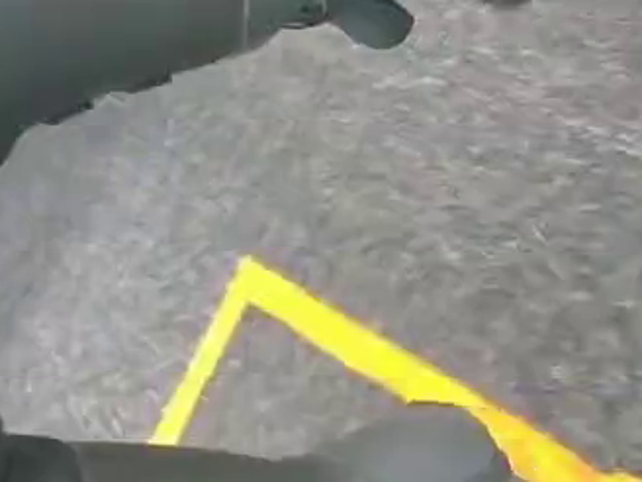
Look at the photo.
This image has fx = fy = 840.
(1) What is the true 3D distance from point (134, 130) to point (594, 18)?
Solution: 655 millimetres
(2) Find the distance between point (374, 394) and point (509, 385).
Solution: 142 millimetres
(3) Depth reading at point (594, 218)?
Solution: 663 millimetres
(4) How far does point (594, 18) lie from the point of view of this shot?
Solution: 722 millimetres
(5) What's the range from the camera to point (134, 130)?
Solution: 1168 millimetres
